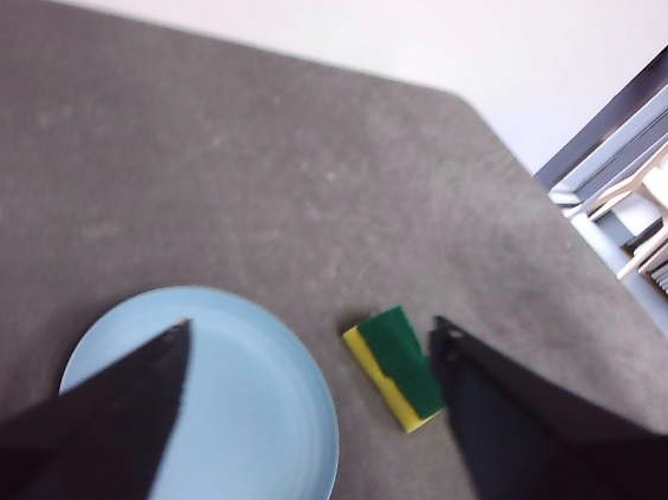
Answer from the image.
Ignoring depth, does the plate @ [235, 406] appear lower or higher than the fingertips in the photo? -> lower
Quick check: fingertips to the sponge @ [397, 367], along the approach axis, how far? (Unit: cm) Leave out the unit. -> 29.8
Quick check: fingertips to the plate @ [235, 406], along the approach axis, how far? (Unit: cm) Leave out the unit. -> 21.5
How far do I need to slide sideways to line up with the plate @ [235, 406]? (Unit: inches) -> left: 2.3
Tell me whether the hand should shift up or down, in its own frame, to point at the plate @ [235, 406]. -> down
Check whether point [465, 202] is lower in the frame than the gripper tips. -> no
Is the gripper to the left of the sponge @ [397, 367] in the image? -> yes
